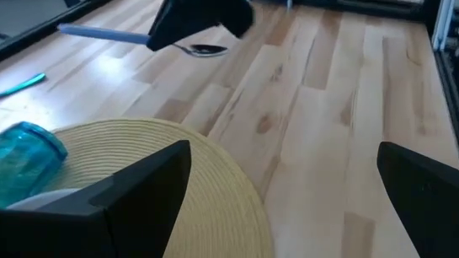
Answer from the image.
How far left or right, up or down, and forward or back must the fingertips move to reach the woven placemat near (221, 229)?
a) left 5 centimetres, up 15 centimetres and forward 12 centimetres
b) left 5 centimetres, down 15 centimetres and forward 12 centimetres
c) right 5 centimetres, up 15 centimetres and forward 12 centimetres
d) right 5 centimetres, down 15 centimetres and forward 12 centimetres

b) left 5 centimetres, down 15 centimetres and forward 12 centimetres

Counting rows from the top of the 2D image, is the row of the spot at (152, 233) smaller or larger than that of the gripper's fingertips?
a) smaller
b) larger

b) larger

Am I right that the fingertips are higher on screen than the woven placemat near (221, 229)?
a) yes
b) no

a) yes

